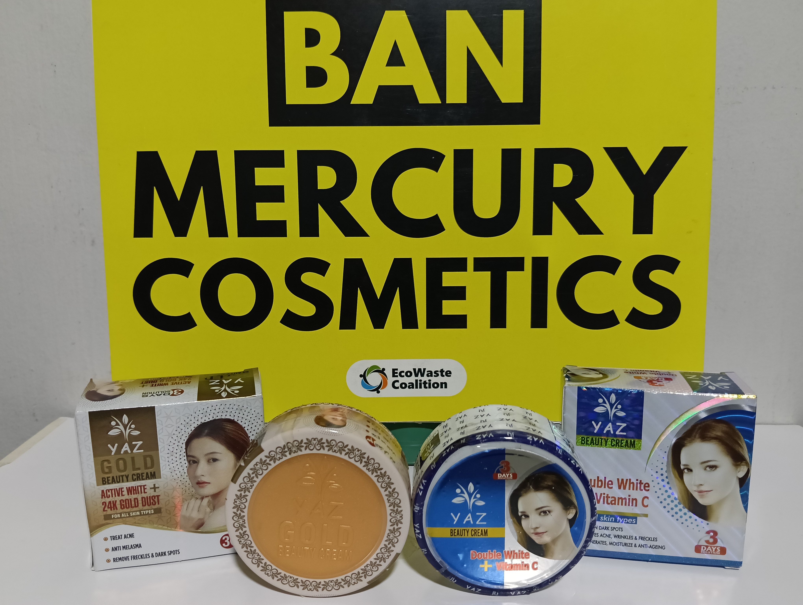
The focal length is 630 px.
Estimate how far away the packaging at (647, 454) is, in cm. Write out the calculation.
Endpoints: (658, 370), (658, 562)
Real size ~ 7.7 cm
Size in the image = 562 - 370 = 192 px
Depth = focal length * real size / size in the image = 630 * 7.7 / 192 = 25.3 cm
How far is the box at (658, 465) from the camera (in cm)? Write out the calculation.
Endpoints: (660, 369), (660, 562)
Real size ~ 7.8 cm
Size in the image = 562 - 369 = 193 px
Depth = focal length * real size / size in the image = 630 * 7.8 / 193 = 25.5 cm
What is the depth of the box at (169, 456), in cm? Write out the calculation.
Endpoints: (167, 377), (167, 562)
Real size ~ 7.7 cm
Size in the image = 562 - 377 = 185 px
Depth = focal length * real size / size in the image = 630 * 7.7 / 185 = 26.2 cm
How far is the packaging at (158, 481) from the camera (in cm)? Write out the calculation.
Endpoints: (168, 376), (168, 561)
Real size ~ 7.7 cm
Size in the image = 561 - 376 = 185 px
Depth = focal length * real size / size in the image = 630 * 7.7 / 185 = 26.2 cm
